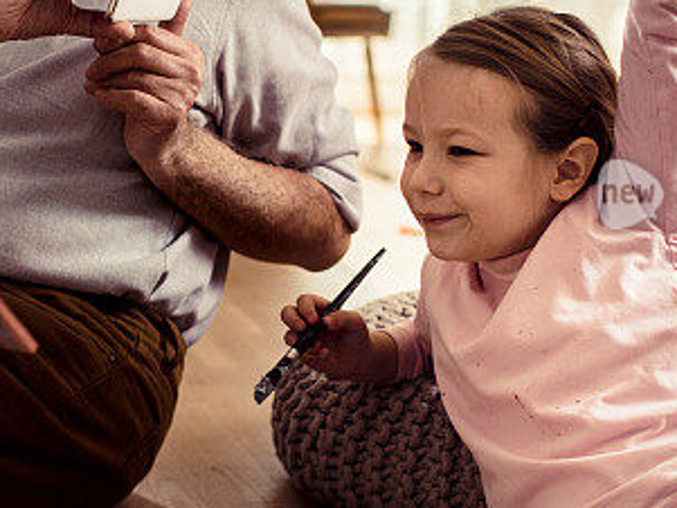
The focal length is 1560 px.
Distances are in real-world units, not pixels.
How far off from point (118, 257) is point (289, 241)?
0.18 meters

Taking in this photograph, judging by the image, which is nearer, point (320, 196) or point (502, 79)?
point (502, 79)

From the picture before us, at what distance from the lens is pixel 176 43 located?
145 centimetres

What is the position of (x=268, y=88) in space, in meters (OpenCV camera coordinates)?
(-0.07, -0.18, 1.65)

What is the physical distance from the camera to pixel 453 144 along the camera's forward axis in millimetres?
1415

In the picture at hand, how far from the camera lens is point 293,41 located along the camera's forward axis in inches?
65.9

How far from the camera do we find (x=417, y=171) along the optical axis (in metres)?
1.43

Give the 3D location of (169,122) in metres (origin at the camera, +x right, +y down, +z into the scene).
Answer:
(-0.16, -0.13, 1.48)

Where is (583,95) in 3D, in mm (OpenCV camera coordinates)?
(219, -143, 1427)

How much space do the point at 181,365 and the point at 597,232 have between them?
516 millimetres

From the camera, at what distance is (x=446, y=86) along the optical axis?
1.41 metres

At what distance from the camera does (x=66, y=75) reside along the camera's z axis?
1586 millimetres

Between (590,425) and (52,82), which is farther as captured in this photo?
(52,82)

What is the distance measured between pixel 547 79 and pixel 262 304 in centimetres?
148

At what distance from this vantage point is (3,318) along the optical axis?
0.99 meters

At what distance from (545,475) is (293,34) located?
23.7 inches

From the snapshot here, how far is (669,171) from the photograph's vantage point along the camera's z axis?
4.42ft

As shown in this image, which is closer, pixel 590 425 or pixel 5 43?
pixel 590 425

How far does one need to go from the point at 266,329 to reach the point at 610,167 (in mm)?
1313

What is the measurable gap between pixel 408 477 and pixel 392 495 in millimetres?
28

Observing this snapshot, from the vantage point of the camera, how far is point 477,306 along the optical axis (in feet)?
4.80
